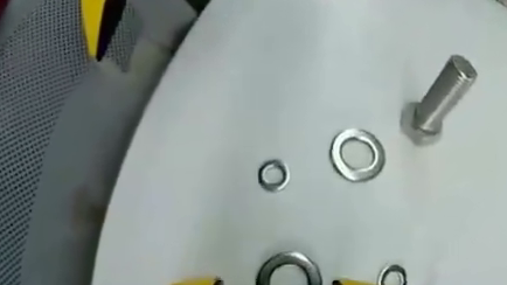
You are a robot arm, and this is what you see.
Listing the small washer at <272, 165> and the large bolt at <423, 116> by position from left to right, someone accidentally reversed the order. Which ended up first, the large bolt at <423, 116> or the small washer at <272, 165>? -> the large bolt
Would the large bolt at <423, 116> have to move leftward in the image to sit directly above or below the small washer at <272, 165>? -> yes
